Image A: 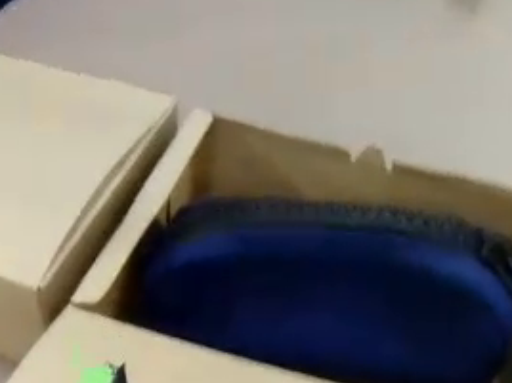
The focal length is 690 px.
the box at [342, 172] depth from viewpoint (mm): 463
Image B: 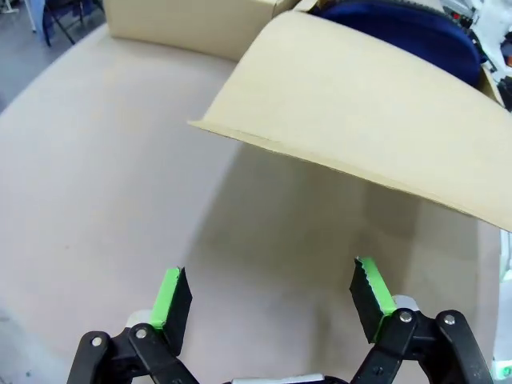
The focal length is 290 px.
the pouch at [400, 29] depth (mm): 258
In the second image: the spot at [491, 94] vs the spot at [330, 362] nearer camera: spot at [330, 362]
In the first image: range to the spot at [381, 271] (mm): 348
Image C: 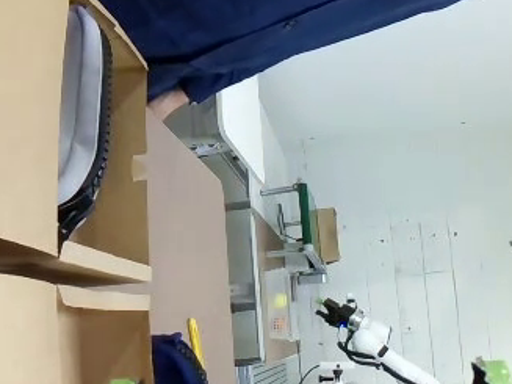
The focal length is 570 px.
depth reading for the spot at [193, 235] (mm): 996
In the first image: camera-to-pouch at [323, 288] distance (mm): 362
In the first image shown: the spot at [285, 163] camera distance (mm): 472
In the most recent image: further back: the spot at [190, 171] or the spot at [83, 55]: spot at [190, 171]
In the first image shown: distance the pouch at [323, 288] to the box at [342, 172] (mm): 122
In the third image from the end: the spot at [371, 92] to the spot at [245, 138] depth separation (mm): 171
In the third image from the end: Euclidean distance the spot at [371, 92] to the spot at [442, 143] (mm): 88
